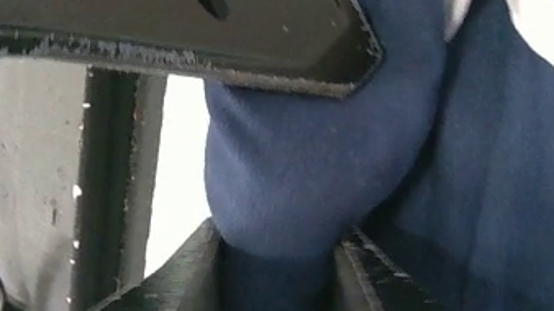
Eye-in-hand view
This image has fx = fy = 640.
From the jaws, how far left or right is the underwear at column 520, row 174?
Answer: 43 millimetres right
Depth of the underwear from the viewer?
Answer: roughly 112 millimetres
